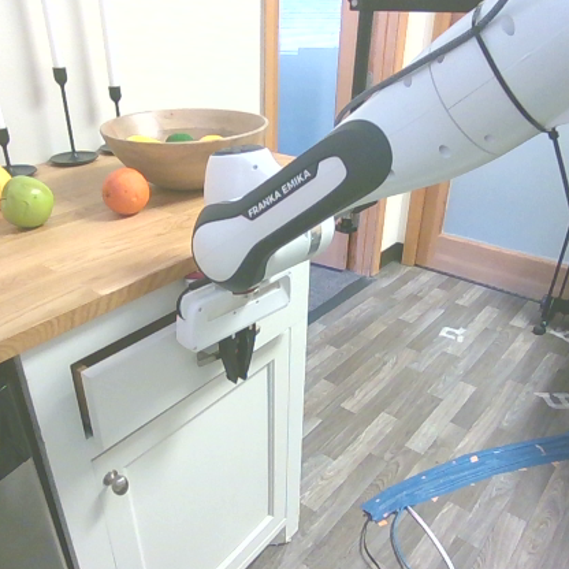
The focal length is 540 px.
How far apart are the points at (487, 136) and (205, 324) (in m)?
0.409
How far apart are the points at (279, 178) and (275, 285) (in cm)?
30.3
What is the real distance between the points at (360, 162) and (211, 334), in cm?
35.2
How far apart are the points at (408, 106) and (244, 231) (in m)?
0.189
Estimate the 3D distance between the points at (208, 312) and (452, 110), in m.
0.397
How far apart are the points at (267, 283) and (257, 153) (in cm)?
19.9
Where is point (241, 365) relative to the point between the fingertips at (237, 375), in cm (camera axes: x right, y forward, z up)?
0.6, -1.2, 1.6
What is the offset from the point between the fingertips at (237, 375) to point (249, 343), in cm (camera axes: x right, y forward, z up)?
1.9, -2.5, 5.0
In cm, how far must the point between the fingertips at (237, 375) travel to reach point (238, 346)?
6.3
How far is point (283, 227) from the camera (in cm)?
50.7
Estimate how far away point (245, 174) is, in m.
0.637
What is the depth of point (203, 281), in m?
0.698
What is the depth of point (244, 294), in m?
0.726
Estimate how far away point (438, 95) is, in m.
0.419
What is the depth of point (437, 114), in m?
0.423
